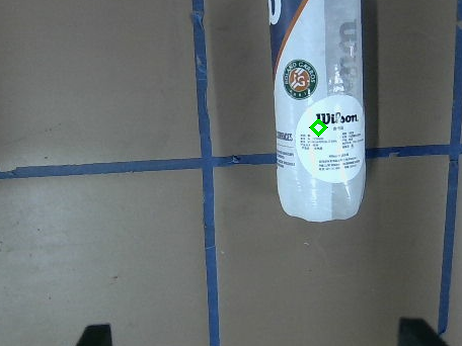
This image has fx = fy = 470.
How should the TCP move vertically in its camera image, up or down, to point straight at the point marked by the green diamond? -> That's a move up.
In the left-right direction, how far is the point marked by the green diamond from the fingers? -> Just about 0.066 m to the right.
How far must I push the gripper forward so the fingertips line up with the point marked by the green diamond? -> Around 0.211 m forward.
